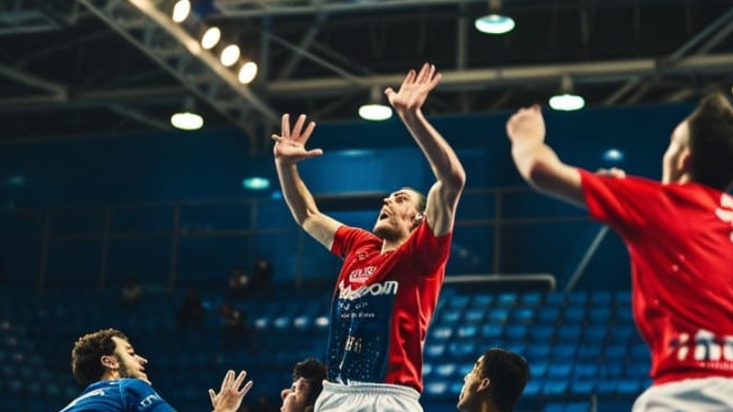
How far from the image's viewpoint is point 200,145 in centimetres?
3516

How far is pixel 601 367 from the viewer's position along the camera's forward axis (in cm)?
2616

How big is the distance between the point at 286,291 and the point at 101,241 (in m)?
4.78

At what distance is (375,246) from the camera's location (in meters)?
9.03

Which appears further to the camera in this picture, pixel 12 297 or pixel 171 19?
pixel 12 297

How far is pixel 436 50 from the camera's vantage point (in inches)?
1285

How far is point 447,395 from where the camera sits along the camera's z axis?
25.6 meters

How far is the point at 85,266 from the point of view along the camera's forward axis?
34.5 metres

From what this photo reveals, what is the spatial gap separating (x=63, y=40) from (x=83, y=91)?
1.13 meters

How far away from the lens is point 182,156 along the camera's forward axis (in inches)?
1390

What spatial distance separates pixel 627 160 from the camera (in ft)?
106

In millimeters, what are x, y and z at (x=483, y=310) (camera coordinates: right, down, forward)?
(2095, 1877, 28962)

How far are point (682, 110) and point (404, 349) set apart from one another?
24.4 metres

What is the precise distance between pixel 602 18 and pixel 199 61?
8.27 metres

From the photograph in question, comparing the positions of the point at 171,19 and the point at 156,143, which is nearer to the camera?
the point at 171,19

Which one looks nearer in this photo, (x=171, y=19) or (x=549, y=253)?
(x=171, y=19)

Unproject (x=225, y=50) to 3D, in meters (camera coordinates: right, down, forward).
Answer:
(-2.56, -2.83, 29.24)

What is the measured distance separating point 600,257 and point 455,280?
3.12m

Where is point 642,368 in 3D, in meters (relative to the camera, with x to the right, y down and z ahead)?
(4.43, 2.60, 25.91)

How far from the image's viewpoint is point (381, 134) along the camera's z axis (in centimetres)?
3385

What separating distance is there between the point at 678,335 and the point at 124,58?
2858cm
